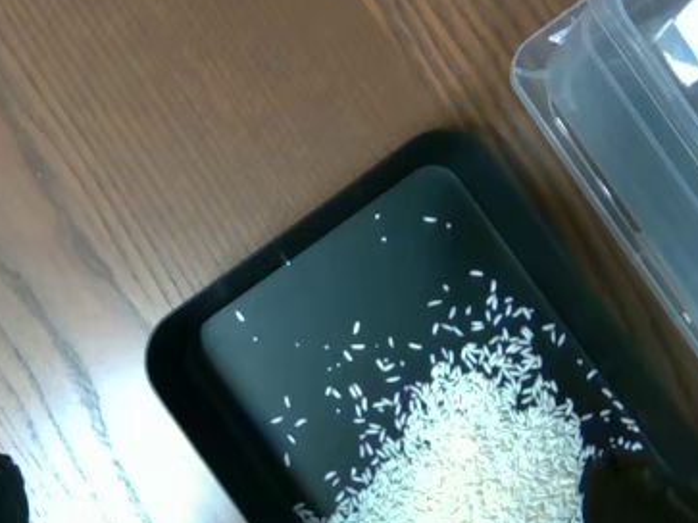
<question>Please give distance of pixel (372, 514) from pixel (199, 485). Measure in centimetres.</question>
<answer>About 9.1 centimetres</answer>
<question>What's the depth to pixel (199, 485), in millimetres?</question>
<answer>About 322 millimetres</answer>
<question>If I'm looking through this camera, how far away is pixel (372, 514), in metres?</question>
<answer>About 0.320 metres</answer>
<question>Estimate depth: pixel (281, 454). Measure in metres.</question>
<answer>About 0.320 metres</answer>
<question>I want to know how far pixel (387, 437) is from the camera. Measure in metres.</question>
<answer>About 0.321 metres</answer>
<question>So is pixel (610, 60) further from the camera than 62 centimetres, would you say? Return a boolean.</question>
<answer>False</answer>
